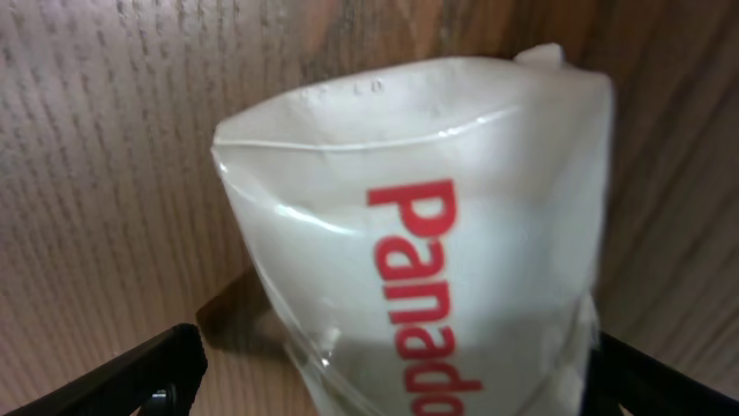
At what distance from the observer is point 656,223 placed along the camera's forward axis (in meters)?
0.081

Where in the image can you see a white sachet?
[427,232]

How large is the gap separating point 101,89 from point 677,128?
10.8cm

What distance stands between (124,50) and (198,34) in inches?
0.55

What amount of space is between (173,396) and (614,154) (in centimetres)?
10.7

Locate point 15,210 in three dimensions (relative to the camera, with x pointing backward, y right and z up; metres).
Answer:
(-0.084, -0.080, 0.000)

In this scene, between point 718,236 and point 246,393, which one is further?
point 246,393

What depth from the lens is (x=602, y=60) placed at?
6.4 cm

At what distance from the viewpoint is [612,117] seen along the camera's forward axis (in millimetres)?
68

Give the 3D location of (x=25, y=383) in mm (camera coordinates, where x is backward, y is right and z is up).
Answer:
(-117, -109, -54)

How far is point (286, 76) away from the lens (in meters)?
0.068

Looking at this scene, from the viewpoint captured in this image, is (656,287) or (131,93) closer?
(131,93)

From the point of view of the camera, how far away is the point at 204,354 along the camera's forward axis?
99mm

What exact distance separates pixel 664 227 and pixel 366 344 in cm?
7.0

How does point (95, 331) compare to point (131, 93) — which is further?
point (95, 331)

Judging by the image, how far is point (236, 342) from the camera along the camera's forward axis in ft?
0.340

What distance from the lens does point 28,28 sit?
0.210ft

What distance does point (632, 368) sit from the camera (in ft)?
0.228
